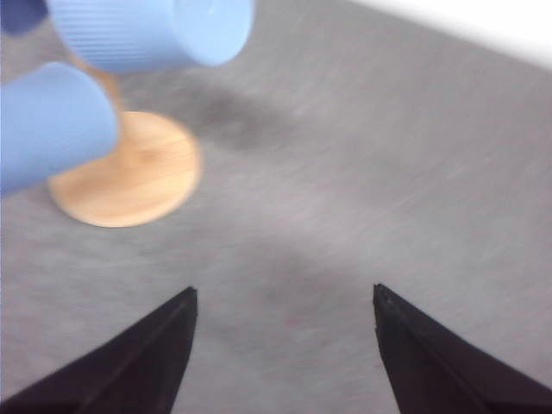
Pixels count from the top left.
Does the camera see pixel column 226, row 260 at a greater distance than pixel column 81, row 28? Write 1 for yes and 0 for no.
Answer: 1
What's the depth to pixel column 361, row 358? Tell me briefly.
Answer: Somewhere near 36.1 centimeters.
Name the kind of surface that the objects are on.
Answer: A plain grey surface
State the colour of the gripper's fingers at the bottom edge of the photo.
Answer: The gripper's fingers are black.
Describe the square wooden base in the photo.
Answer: The wooden base is round, not square.
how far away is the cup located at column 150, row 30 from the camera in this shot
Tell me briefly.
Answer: Roughly 20.9 centimeters from the viewpoint.
